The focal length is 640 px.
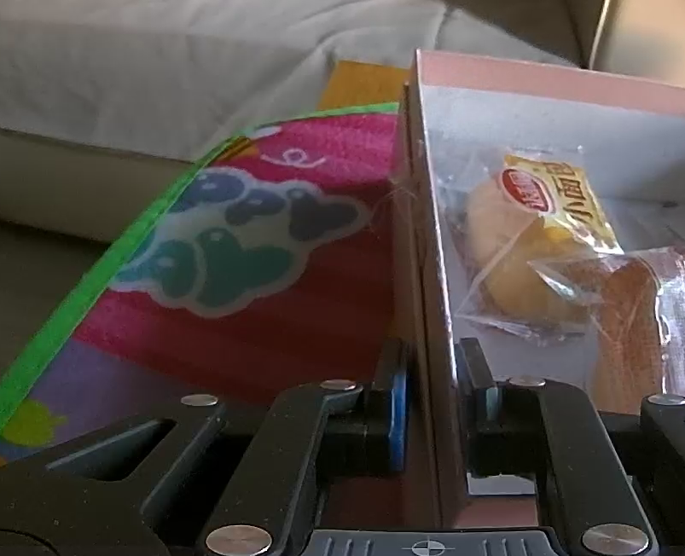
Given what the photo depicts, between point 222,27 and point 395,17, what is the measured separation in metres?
0.192

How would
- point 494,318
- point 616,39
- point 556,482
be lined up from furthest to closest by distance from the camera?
point 616,39
point 494,318
point 556,482

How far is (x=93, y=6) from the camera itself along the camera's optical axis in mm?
668

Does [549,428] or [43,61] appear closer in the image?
[549,428]

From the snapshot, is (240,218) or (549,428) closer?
(549,428)

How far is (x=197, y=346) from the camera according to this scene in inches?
8.33

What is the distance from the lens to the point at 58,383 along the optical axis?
19.0 cm

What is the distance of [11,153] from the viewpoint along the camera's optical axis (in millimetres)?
806

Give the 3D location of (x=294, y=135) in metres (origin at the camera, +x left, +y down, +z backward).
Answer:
(0.024, -0.070, -0.312)

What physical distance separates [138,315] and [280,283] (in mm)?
53

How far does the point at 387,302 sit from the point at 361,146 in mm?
101

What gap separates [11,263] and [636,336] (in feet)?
3.097

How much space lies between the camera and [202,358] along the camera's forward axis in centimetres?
20.8

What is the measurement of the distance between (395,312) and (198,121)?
0.551 metres

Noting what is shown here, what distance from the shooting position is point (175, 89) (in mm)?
684

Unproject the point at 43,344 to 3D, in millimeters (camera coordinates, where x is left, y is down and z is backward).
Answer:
(102, 24, -200)

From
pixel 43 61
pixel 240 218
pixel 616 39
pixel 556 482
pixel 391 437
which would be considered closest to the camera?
pixel 556 482

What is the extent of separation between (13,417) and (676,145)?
0.289m

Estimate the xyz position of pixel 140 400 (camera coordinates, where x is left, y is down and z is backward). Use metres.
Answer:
(0.064, 0.039, -0.192)

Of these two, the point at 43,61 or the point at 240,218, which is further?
the point at 43,61

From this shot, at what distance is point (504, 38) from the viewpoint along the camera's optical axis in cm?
65.1

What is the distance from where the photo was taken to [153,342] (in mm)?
211

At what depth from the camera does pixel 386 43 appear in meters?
0.645
